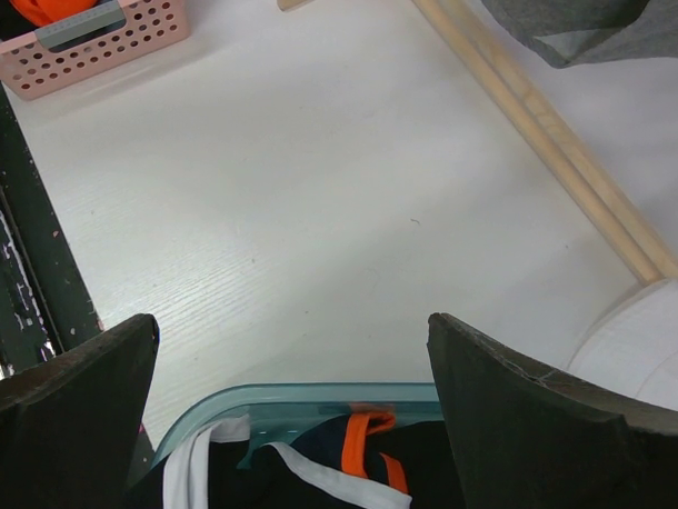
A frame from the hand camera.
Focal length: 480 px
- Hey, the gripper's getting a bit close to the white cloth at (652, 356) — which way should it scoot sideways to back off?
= left
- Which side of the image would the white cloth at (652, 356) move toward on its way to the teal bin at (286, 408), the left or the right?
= left
